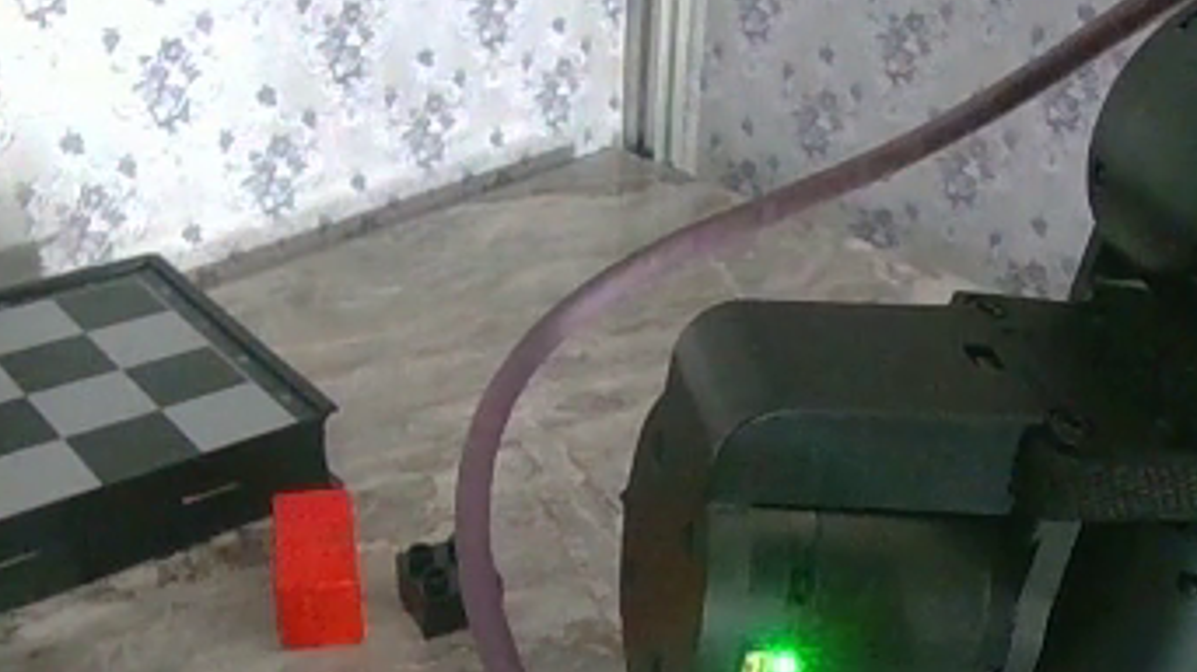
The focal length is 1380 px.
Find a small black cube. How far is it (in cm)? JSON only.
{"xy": [428, 593], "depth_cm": 51.0}
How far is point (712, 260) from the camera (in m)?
0.81
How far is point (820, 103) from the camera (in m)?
0.93
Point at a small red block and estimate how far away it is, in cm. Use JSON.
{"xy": [313, 523], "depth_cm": 51.7}
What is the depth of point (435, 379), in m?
0.67
